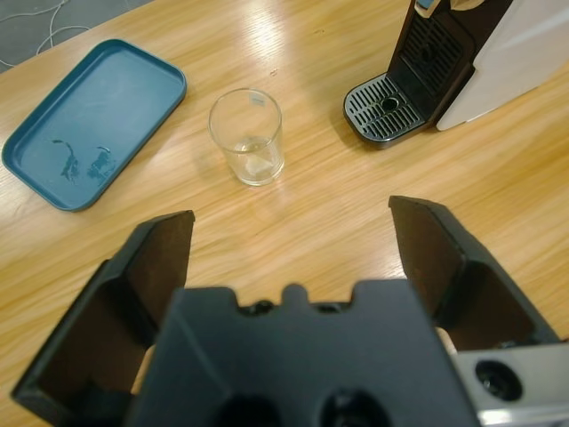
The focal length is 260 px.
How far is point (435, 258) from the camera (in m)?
0.09
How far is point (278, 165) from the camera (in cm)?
31.1
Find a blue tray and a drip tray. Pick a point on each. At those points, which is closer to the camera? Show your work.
Blue tray: at (82, 135), depth ≈ 35.5 cm
Drip tray: at (380, 113), depth ≈ 31.6 cm
Comparison: 31.6 < 35.5
Closer to the camera: drip tray
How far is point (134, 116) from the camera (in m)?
0.36
